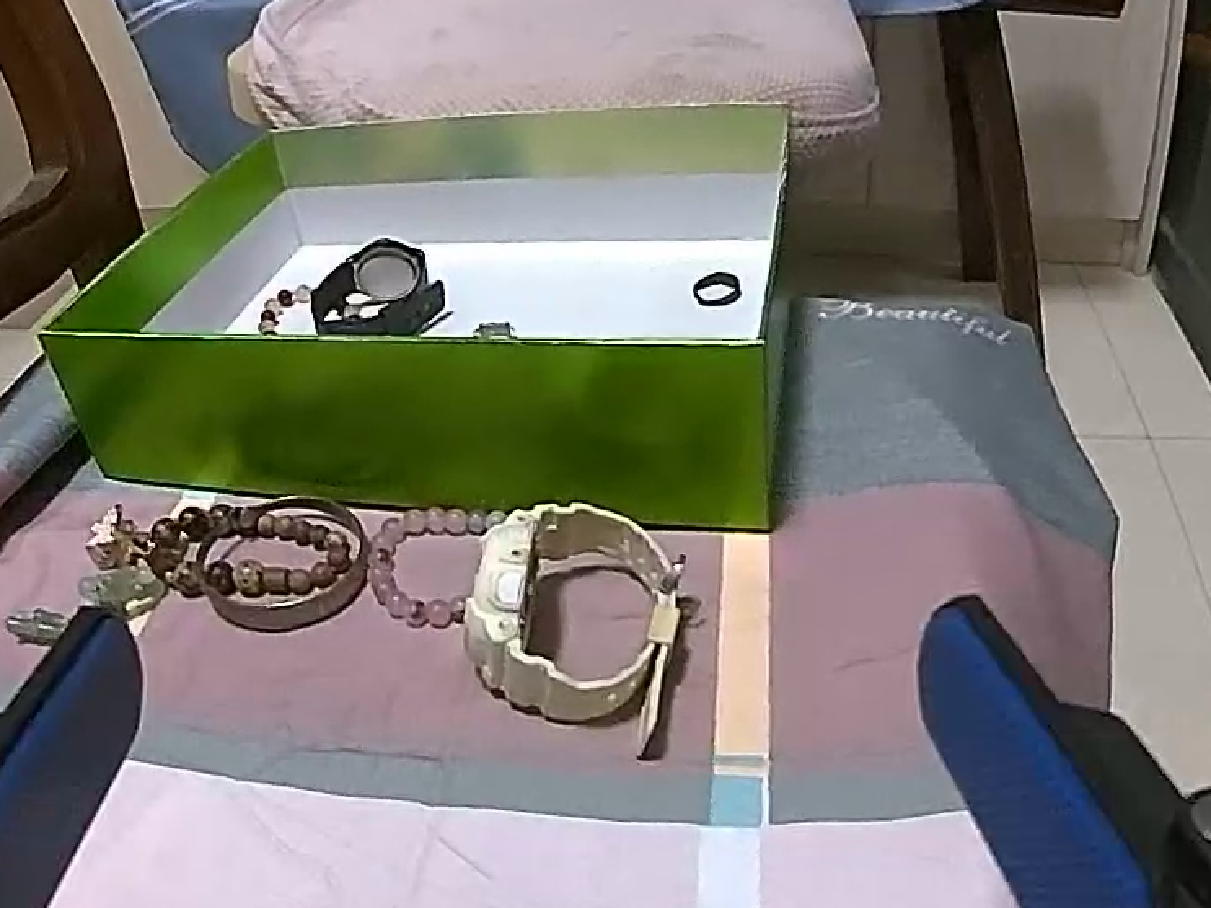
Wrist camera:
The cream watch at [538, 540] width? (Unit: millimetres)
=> 57 millimeters.
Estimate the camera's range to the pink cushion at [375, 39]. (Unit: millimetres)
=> 607 millimeters.
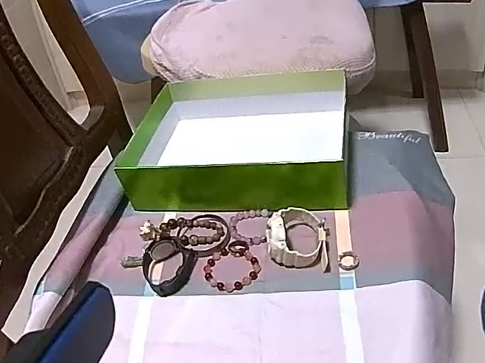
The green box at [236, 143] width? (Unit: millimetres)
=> 294 millimeters.
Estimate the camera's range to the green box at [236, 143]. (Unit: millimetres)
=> 625 millimeters.
